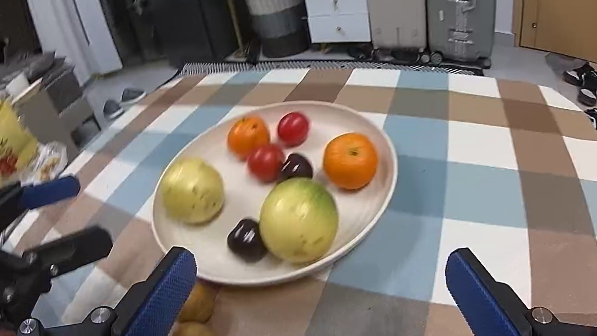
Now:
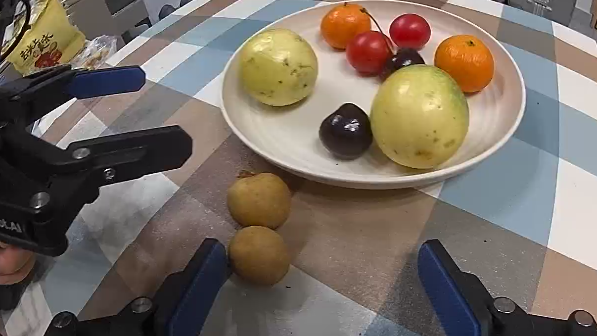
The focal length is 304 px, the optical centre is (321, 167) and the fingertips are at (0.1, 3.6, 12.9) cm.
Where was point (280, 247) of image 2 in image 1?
out of view
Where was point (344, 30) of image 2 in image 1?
[246, 143]
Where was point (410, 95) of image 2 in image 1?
[281, 209]
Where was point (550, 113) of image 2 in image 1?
[436, 175]
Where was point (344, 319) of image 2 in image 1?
out of view
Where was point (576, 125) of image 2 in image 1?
[465, 179]
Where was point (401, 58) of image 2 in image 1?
[292, 164]
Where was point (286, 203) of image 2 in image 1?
[210, 302]
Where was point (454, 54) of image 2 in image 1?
[333, 152]
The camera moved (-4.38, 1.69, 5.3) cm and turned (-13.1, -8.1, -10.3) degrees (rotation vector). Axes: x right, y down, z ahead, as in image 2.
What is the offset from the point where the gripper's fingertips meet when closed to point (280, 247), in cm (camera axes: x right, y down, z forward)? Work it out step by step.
Match in image 1: out of view, so can't triangulate
Estimated depth: about 13.7 cm
Right of the camera = (x - centre x) * depth / focal length = (280 - 321) * 13.7 / 304 = -1.8 cm
Down from the camera = (y - centre y) * depth / focal length = (247 - 167) * 13.7 / 304 = 3.6 cm
Offset = (right, down, depth) - fingertips = (-1.8, 3.6, 13.7) - (0.1, 3.6, 12.9) = (-1.9, 0.0, 0.8) cm
Would the fingertips close on that exact spot? maybe
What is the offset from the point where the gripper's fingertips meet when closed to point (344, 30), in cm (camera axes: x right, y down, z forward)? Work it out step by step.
Match in image 1: (246, 143)
Lens distortion: too large to triangulate
Estimated depth: about 24.7 cm
Right of the camera: about 2.1 cm
Down from the camera: about -12.0 cm
Offset = (right, down, depth) - fingertips = (2.1, -12.0, 24.7) - (0.1, 3.6, 12.9) = (2.0, -15.6, 11.8) cm
Would the fingertips close on that exact spot? no
